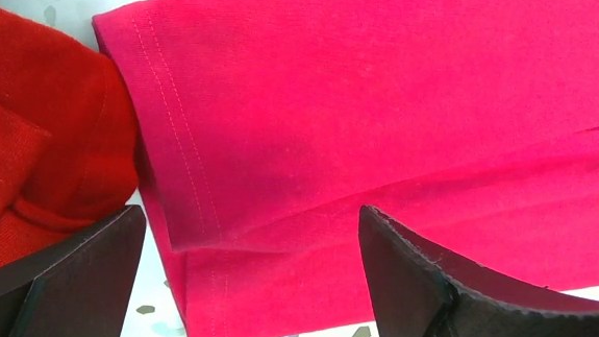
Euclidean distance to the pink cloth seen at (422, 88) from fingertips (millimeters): 104
